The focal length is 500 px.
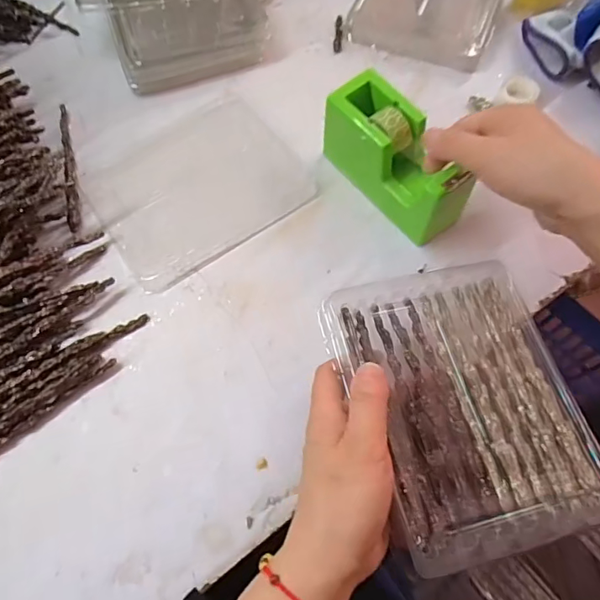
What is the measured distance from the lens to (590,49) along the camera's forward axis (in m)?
0.49

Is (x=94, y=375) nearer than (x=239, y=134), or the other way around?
(x=94, y=375)

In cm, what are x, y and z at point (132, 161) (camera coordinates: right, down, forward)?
(-16.0, -13.2, 46.5)

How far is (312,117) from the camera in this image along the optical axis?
483 mm

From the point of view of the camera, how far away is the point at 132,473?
1.172 ft

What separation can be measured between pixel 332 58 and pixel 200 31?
0.14 metres

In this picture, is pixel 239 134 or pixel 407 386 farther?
pixel 239 134

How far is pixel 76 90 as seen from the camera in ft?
1.65

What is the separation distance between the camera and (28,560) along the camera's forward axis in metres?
0.33

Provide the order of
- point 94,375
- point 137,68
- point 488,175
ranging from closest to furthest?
1. point 488,175
2. point 94,375
3. point 137,68

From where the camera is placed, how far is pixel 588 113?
49.3cm

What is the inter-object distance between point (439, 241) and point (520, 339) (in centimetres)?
11.2

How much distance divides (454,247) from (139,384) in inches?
11.12

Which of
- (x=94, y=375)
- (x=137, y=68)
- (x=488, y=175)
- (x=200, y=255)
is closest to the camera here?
(x=488, y=175)

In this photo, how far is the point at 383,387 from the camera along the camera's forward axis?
31.7 cm

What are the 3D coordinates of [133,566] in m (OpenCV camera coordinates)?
(-0.112, 0.177, 0.335)

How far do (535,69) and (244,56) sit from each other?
0.966 ft

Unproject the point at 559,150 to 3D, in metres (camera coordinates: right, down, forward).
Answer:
(0.157, -0.091, 0.318)

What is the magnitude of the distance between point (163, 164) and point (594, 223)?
0.35 meters

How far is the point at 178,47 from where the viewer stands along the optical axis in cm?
48.9

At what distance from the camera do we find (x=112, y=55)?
52.4cm

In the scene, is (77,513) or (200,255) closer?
(77,513)

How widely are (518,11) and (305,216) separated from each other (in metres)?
0.34
